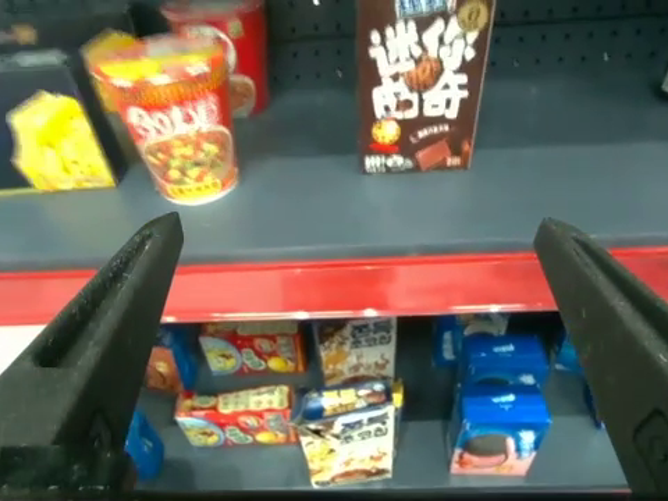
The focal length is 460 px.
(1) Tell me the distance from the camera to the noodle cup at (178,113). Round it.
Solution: 31 cm
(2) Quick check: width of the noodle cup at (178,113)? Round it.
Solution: 8 cm
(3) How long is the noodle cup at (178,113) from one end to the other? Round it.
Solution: 13 cm
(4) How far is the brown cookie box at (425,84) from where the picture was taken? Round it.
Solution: 33 cm
